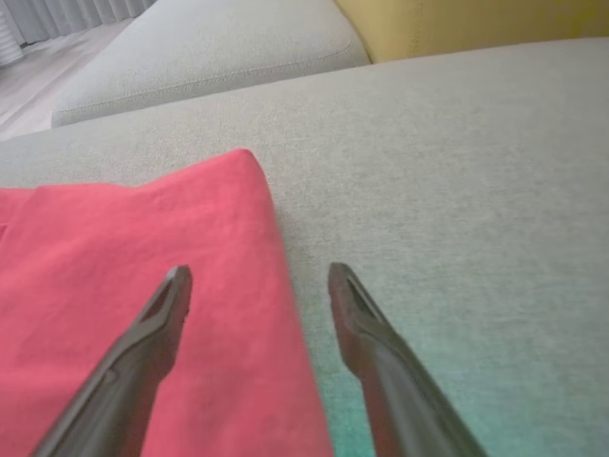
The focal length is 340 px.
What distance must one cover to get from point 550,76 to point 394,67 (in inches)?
4.71

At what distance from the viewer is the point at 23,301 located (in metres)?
0.117

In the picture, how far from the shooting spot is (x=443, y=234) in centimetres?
16.7

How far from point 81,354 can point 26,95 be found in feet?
8.098

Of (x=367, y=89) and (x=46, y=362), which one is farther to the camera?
(x=367, y=89)

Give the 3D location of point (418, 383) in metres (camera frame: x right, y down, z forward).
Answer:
(0.022, 0.030, 0.068)

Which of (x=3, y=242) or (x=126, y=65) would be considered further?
(x=126, y=65)

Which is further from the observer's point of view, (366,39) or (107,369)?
(366,39)

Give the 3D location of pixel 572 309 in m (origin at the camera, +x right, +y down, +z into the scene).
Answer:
(0.100, 0.031, 0.138)

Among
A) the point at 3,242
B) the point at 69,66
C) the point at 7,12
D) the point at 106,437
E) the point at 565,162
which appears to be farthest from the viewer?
the point at 7,12

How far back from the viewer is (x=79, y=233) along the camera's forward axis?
0.128 m

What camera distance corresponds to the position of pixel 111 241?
123 millimetres

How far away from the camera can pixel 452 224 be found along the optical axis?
6.77 inches

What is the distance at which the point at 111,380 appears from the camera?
0.064m

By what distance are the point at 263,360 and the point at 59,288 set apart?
84mm

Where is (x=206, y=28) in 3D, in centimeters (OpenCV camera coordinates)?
(-17.3, -35.4, 59.9)

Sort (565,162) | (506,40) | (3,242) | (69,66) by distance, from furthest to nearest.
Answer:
(69,66), (506,40), (565,162), (3,242)

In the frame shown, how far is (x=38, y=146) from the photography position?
1.022 ft

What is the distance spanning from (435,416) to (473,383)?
7.2 centimetres

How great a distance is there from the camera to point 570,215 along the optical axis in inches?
6.74

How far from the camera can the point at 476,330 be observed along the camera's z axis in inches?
5.28

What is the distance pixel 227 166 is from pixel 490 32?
17.93 inches
